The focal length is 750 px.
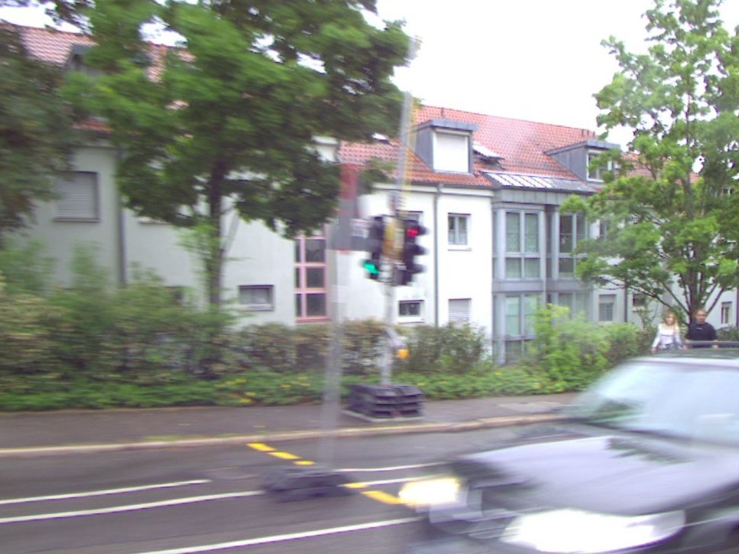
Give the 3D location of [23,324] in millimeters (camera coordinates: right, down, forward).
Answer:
(-4627, 613, 9970)

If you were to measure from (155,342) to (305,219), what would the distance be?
352 cm

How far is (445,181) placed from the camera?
24.4 m

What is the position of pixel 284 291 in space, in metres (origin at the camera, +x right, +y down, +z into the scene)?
(-2.34, 0.41, 20.74)

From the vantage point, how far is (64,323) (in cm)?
1014

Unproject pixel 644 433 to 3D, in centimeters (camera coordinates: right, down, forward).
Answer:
(177, 97, 482)

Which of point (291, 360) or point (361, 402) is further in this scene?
point (291, 360)

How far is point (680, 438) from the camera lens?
450 centimetres

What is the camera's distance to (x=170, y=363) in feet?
37.6

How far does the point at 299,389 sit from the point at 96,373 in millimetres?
3259

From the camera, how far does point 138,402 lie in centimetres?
1099

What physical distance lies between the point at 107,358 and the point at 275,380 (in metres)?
2.66

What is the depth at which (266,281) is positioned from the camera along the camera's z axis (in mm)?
20457

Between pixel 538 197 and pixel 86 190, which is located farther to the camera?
pixel 538 197

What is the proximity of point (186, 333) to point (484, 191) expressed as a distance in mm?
15903

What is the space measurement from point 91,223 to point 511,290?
45.5 ft

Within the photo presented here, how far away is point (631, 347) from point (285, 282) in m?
9.13

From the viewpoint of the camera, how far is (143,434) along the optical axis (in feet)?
30.7

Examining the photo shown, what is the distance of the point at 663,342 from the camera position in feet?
57.4

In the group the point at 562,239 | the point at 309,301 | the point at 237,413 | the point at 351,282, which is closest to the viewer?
the point at 237,413

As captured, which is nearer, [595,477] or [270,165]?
[595,477]

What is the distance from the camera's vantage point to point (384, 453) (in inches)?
370

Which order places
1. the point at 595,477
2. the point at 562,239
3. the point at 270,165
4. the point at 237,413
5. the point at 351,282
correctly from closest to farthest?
1. the point at 595,477
2. the point at 237,413
3. the point at 270,165
4. the point at 351,282
5. the point at 562,239
